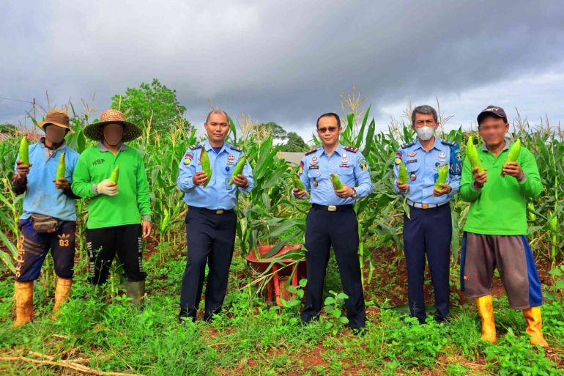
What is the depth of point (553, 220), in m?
4.535
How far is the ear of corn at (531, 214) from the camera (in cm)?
482.0
